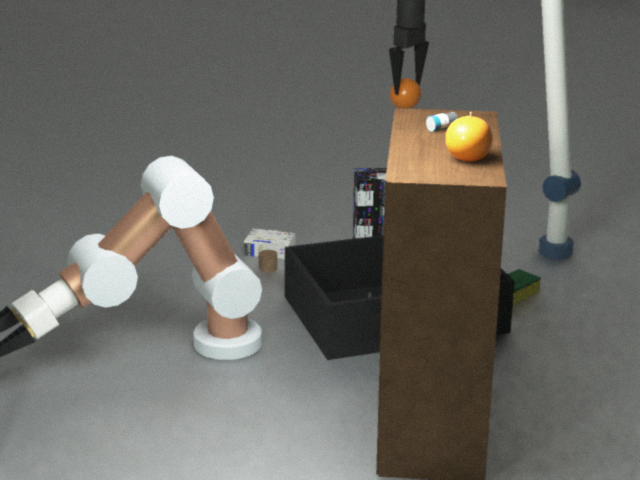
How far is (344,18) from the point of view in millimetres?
5154

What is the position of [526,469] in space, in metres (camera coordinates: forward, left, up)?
(2.067, -0.350, -0.389)

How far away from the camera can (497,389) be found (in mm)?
2313

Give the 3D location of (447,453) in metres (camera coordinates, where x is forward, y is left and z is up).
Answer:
(2.013, -0.211, -0.353)

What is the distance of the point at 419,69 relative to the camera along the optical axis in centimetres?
306.6

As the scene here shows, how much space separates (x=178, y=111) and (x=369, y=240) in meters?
1.432

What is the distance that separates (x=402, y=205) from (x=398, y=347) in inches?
9.59

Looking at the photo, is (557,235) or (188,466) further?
(557,235)

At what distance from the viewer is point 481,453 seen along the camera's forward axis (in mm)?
2007

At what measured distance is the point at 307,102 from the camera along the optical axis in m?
4.026

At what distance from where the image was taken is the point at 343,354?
7.935 ft

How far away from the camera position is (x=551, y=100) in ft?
9.058

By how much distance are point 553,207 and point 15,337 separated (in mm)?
1293

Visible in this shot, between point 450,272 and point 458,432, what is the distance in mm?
288

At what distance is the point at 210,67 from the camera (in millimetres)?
4417

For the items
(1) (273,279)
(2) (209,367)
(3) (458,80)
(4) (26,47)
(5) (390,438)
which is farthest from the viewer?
(4) (26,47)

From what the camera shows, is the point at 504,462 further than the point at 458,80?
No
